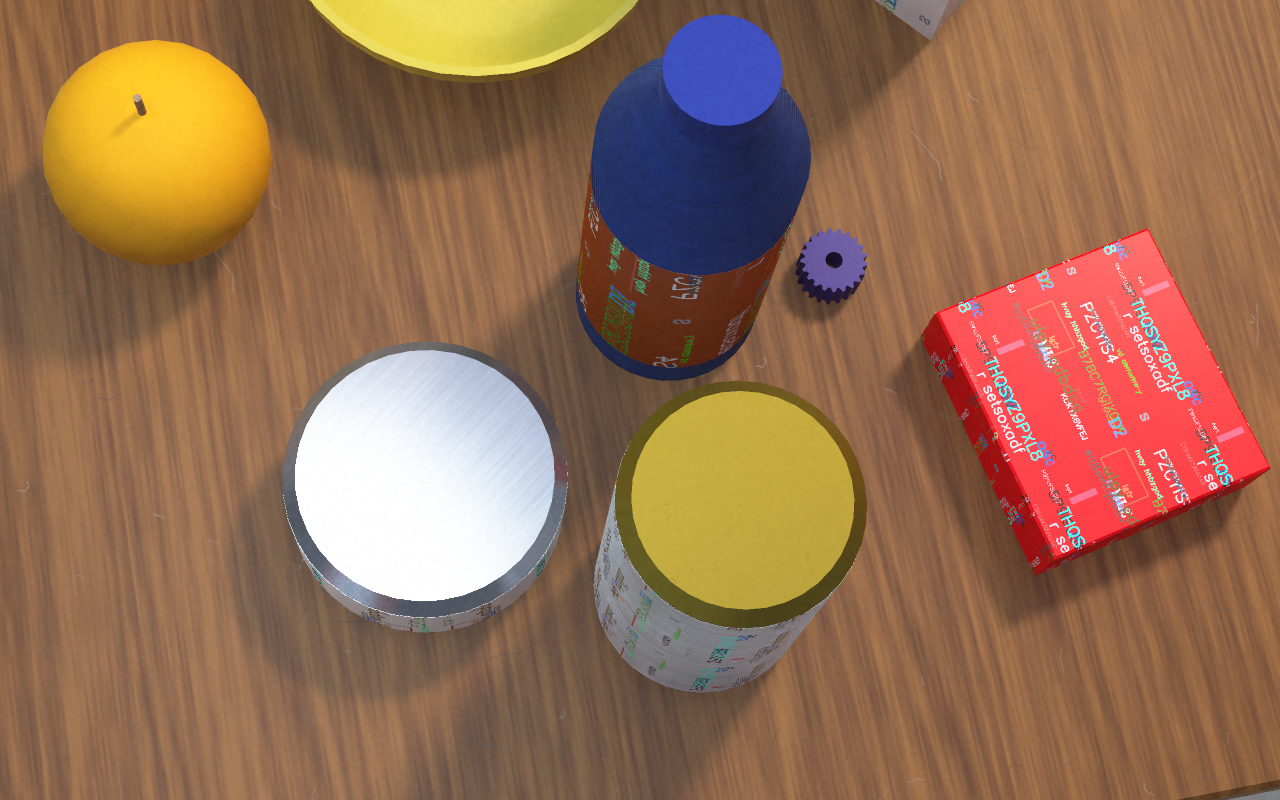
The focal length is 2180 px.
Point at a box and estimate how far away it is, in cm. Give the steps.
Pixel: (1092, 400)
Endpoints: (1034, 273), (1153, 524)
Apparent size = sqrt((1153 - 1034)^2 + (524 - 273)^2) = 278 px
Real size: about 8.7 cm
Depth = focal length * real size / apparent size = 2180 * 8.7 / 278 = 68.2 cm
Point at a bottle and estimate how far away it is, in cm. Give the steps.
Pixel: (690, 201)
Endpoints: (588, 183), (796, 211)
Apparent size = sqrt((796 - 588)^2 + (211 - 183)^2) = 210 px
Real size: about 5.7 cm
Depth = focal length * real size / apparent size = 2180 * 5.7 / 210 = 59.2 cm
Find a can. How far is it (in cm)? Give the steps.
Pixel: (425, 486)
Endpoints: (425, 342), (425, 632)
Apparent size = 632 - 342 = 290 px
Real size: about 8.7 cm
Depth = focal length * real size / apparent size = 2180 * 8.7 / 290 = 65.4 cm
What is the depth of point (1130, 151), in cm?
73.0
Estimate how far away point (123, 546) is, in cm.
67.0
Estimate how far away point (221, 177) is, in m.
0.650
